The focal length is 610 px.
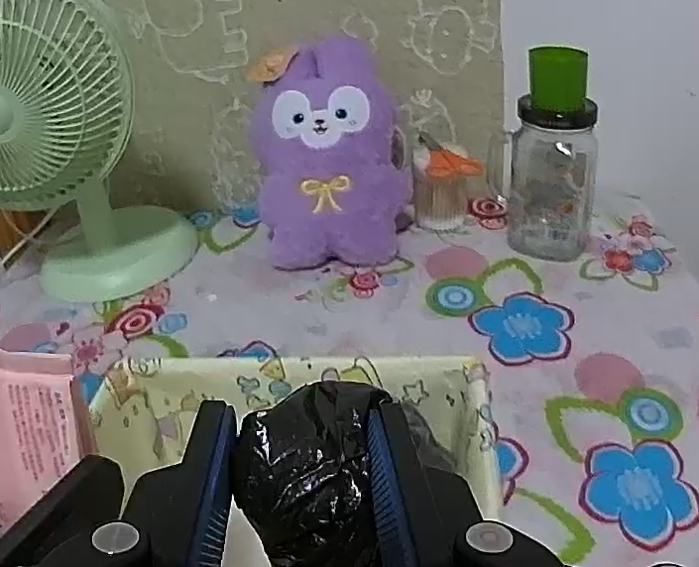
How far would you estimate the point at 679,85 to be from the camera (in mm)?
587

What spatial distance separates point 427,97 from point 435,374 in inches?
15.77

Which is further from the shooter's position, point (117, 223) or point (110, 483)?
point (117, 223)

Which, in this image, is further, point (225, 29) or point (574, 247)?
point (225, 29)

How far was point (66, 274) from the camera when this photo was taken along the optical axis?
56.6 cm

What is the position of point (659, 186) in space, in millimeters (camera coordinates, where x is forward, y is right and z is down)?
(655, 371, -111)

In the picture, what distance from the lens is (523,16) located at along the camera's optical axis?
1.859ft

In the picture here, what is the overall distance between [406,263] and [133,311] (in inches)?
10.05

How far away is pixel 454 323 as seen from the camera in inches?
19.17

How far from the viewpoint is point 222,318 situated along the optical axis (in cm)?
51.8

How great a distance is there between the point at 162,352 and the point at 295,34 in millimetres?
348

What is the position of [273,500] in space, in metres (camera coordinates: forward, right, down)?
(0.110, -0.014, 0.041)

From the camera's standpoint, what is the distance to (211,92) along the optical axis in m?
0.63

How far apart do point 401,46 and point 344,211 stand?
19.5 centimetres

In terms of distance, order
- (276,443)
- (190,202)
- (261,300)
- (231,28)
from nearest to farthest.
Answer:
(276,443) → (261,300) → (231,28) → (190,202)

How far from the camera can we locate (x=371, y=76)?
0.57m

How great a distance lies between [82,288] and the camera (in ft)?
1.83

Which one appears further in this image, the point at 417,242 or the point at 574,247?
the point at 417,242

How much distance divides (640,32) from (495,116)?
19.1 centimetres

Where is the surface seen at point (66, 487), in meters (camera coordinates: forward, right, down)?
(0.118, -0.061, 0.045)

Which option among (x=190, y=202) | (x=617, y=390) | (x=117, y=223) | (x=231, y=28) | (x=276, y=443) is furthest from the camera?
(x=190, y=202)

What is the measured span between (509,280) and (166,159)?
0.41 m

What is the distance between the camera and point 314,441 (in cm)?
11.4
